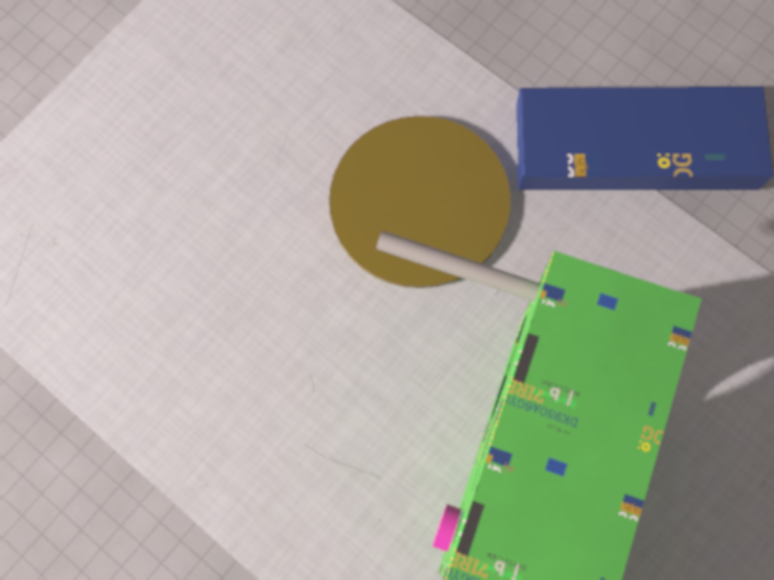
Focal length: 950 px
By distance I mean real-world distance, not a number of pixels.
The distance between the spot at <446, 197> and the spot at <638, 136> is 93 mm.
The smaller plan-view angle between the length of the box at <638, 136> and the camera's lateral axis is 1 deg.
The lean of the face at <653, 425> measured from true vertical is 90 deg.
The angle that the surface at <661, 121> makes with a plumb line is 90 deg.
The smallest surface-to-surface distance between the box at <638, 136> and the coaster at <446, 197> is 5 mm.
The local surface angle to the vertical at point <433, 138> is 90 deg.
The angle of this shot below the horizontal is 75 deg.
